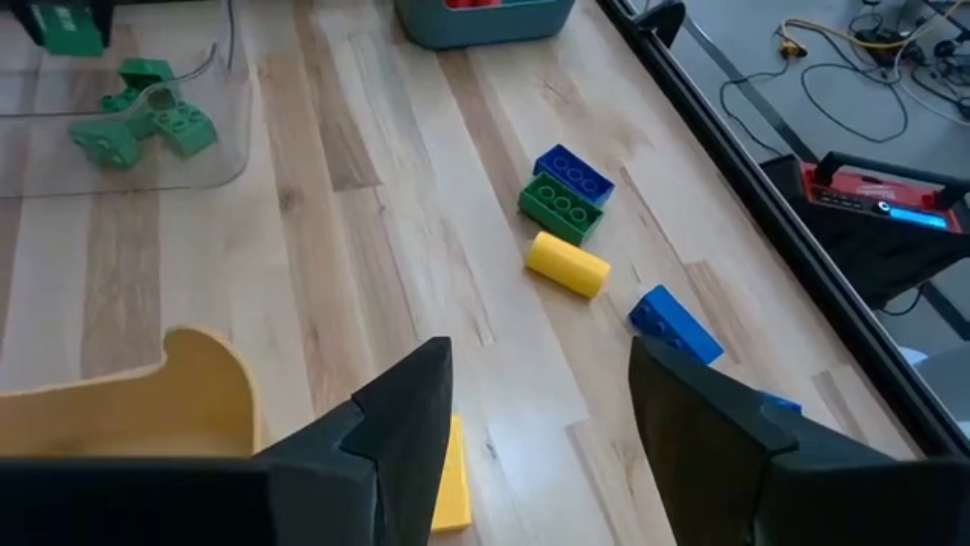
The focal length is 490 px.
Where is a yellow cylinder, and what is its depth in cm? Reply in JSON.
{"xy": [564, 263], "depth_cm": 37.1}
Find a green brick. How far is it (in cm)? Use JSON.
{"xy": [553, 205], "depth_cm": 40.5}
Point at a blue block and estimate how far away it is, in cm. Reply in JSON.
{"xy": [556, 161], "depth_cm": 43.3}
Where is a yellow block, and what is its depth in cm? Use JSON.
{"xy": [452, 508], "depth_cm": 26.9}
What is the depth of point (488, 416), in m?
0.329
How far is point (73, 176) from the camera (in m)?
0.382
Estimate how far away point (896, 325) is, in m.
1.542
